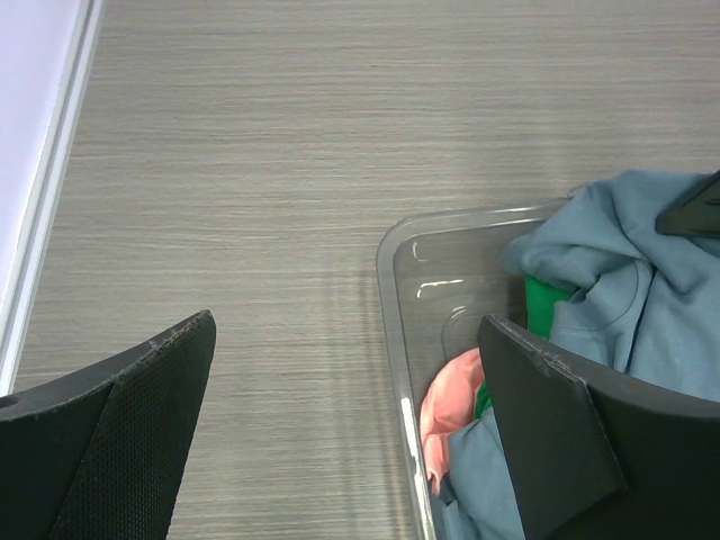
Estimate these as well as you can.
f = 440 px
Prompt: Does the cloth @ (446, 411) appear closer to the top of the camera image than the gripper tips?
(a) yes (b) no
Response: b

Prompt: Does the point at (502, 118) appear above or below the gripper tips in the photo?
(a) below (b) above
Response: b

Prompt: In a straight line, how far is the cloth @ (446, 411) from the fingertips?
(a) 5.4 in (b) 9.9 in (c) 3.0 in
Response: b

